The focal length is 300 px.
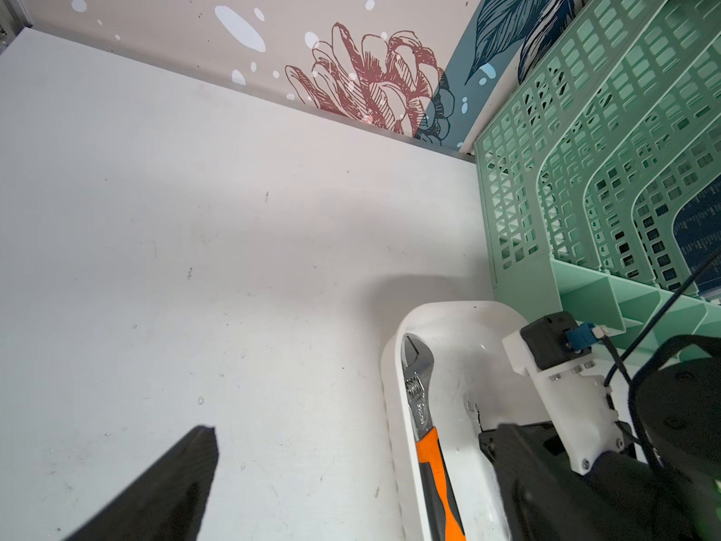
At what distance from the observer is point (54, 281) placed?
0.847 feet

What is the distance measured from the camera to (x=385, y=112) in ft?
1.591

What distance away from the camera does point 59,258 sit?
0.873ft

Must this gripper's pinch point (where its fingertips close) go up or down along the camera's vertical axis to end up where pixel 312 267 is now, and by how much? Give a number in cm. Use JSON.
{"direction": "up", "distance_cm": 5.2}

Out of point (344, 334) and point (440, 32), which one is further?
point (440, 32)

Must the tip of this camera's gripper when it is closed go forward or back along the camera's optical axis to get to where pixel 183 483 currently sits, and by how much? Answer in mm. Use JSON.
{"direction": "back", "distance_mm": 19}

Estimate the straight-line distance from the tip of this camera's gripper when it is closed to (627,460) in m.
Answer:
0.192

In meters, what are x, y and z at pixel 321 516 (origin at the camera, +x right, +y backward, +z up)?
(-0.033, -0.253, -0.189)

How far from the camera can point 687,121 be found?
38.0cm

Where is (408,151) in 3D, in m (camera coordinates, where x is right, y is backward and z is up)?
(0.073, -0.466, 0.172)

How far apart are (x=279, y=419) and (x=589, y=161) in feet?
1.563

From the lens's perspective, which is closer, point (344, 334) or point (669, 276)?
point (344, 334)

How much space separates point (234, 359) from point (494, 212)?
0.381 m

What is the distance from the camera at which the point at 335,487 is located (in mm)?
264

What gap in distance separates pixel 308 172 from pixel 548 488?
0.377 m

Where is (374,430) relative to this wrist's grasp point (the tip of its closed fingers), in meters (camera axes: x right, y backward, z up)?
(0.014, -0.196, -0.094)

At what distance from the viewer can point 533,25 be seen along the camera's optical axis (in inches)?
15.57

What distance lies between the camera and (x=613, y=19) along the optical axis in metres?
0.316

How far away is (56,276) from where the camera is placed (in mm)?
260

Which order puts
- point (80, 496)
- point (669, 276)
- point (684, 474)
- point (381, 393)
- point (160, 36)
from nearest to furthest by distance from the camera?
1. point (684, 474)
2. point (80, 496)
3. point (381, 393)
4. point (160, 36)
5. point (669, 276)

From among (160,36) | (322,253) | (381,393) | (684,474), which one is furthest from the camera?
(160,36)

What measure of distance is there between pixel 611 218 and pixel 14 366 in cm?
68.0

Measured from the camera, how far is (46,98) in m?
0.321

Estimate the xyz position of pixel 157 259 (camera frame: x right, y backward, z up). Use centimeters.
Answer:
(-19.7, -29.1, 1.0)

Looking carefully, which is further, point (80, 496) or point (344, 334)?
point (344, 334)

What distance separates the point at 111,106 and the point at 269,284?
270 mm

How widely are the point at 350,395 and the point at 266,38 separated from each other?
1.421 feet
